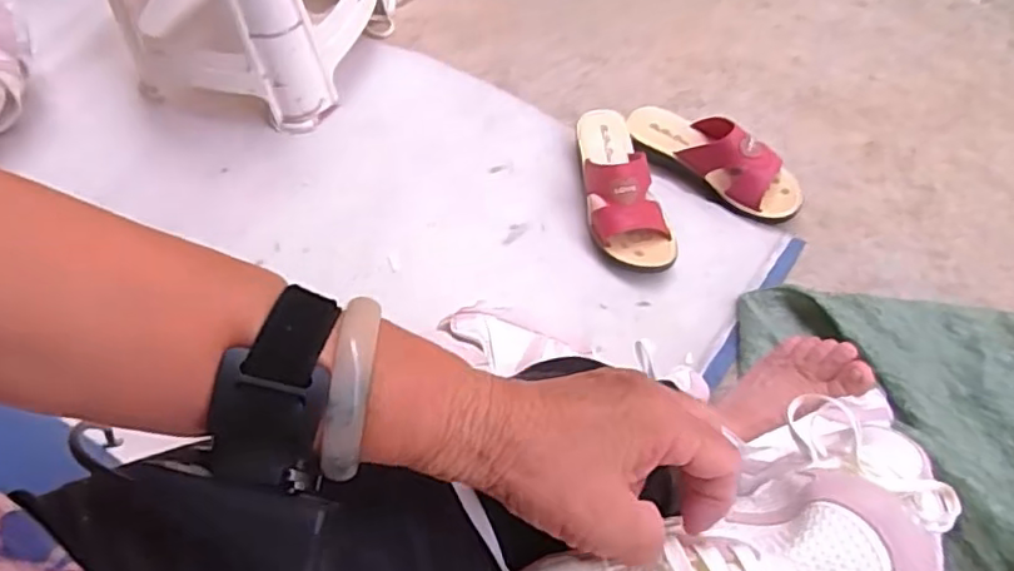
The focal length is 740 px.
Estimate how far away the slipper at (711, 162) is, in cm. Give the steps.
Opposite edges: (642, 106), (797, 211)
Physical span parallel to the image plane ~ 22.8 cm
Span in the image = sqrt((797 - 642)**2 + (211 - 106)**2) = 187 px
Distance = focal length * physical span / span in the image = 740 * 22.8 / 187 = 90.2 cm
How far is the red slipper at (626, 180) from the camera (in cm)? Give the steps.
Opposite edges: (593, 109), (650, 270)
Physical span parallel to the image plane ~ 20.1 cm
Span in the image = sqrt((650 - 593)**2 + (270 - 109)**2) = 171 px
Distance = focal length * physical span / span in the image = 740 * 20.1 / 171 = 87.0 cm
